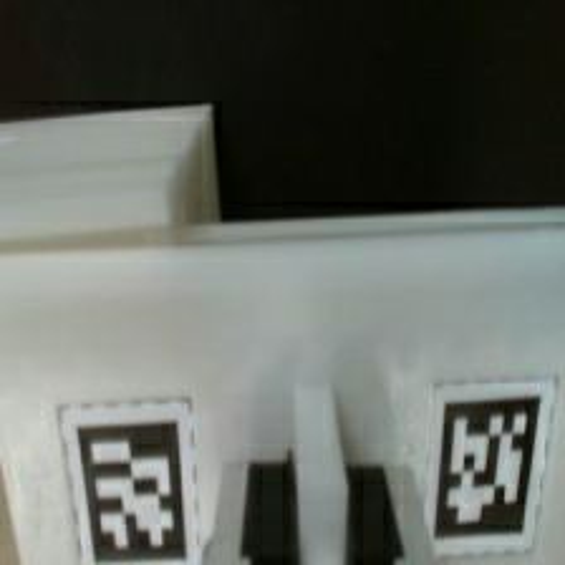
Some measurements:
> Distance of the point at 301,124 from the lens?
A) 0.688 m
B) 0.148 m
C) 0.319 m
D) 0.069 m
B) 0.148 m
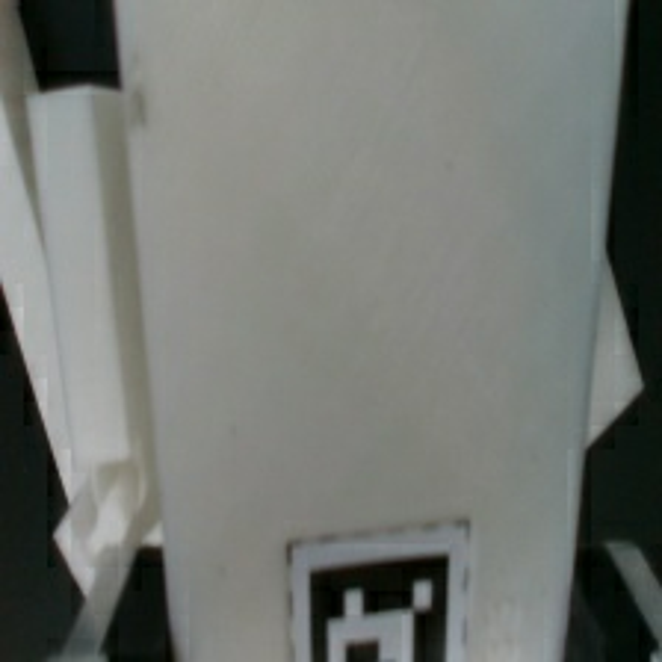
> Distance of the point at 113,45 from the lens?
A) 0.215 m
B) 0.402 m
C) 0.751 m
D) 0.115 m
A) 0.215 m
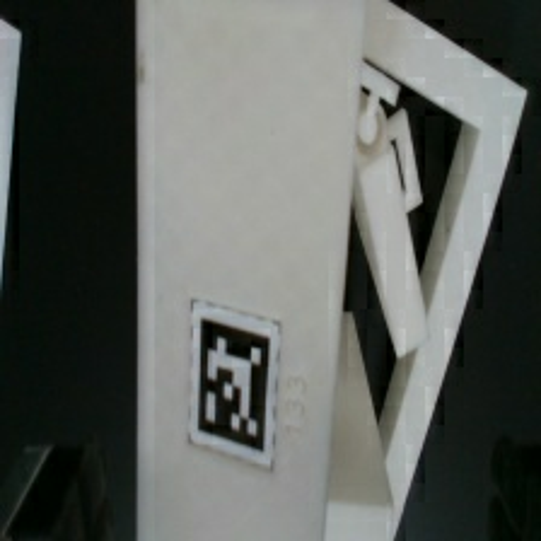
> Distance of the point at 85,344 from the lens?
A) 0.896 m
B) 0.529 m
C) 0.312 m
C) 0.312 m
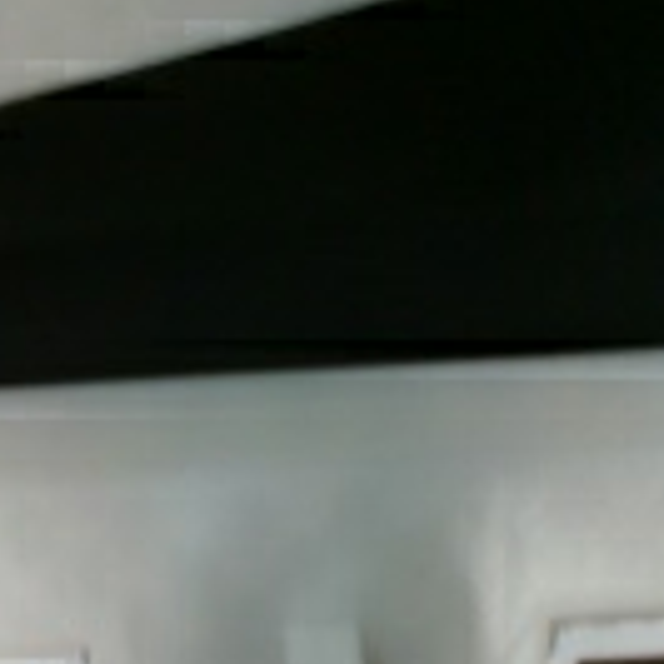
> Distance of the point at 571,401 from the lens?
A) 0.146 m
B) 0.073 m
B) 0.073 m
